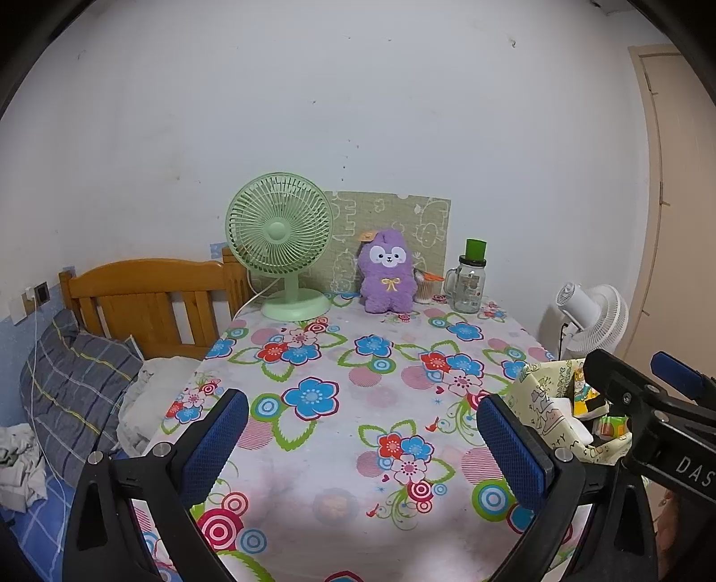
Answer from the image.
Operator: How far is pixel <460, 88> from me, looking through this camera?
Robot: Approximately 22.0in.
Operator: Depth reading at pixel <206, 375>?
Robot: That's 16.1in.
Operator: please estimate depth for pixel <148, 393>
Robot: Roughly 17.3in.
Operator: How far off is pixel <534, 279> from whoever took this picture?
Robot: Maybe 31.9in.
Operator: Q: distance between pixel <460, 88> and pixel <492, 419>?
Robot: The distance is about 34.0in.
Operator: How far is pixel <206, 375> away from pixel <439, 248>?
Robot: Around 26.3in.
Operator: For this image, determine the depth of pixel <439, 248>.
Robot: 29.8in, roughly.
